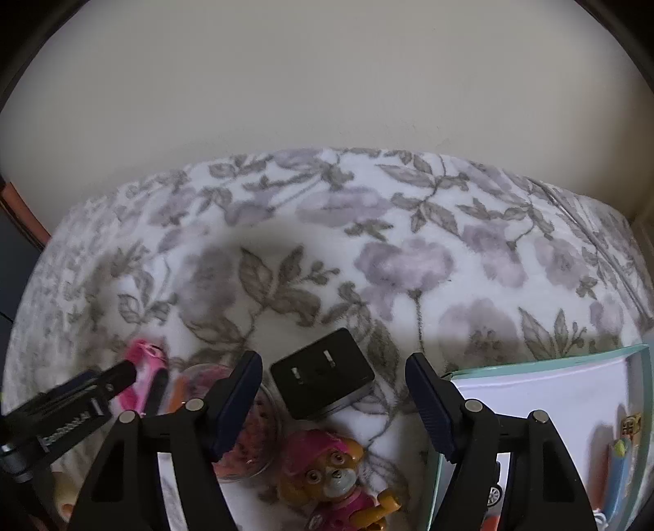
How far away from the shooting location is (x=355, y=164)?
0.23 meters

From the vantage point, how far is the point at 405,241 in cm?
18.0

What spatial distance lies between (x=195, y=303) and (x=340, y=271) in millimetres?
114

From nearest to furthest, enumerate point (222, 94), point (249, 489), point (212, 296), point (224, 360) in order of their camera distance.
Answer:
point (249, 489) < point (224, 360) < point (212, 296) < point (222, 94)

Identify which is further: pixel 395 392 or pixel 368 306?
pixel 368 306

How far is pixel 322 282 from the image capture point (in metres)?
0.17

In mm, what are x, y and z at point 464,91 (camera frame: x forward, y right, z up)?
(173, 137, 203)

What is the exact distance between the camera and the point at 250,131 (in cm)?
25.5

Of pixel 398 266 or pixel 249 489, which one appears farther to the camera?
pixel 398 266

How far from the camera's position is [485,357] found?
133 mm

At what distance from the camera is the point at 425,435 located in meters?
0.12

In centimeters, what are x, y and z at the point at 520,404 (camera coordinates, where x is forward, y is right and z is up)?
(11.1, 11.7, -7.2)

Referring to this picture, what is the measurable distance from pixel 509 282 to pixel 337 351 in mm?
144

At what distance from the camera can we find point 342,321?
0.15m

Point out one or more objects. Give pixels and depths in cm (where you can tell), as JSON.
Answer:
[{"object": "pink cap", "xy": [304, 449], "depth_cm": 9.3}, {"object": "teal-rimmed box", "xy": [548, 365]}, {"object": "clear container", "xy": [249, 441]}, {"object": "black plug adapter", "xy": [323, 378], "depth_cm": 9.5}]

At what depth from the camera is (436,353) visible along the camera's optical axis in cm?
13.9

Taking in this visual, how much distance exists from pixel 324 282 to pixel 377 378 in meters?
0.07

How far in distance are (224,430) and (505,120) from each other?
1.123 feet
